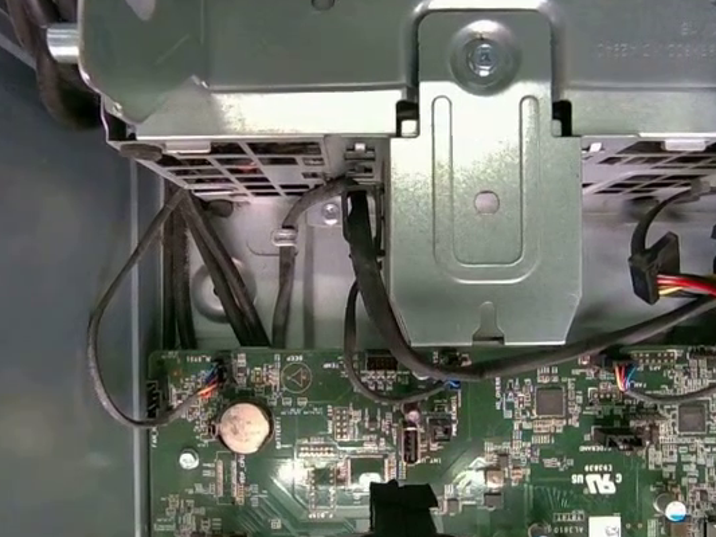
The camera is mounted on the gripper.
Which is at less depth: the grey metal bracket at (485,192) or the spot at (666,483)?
It's the grey metal bracket at (485,192).
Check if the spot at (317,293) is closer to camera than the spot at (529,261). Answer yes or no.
no
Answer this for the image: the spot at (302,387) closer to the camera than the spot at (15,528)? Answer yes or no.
no
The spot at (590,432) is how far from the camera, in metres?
0.21 meters from the camera.
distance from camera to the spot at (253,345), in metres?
About 0.22 meters.
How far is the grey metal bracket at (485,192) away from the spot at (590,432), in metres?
Around 0.13 meters.
